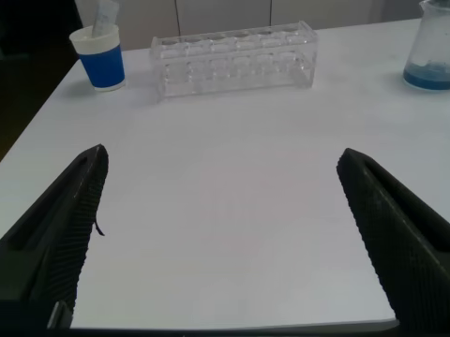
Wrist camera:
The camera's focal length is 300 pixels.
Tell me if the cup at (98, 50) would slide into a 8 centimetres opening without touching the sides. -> yes
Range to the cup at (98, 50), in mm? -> 467
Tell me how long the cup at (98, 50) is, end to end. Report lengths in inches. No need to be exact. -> 3
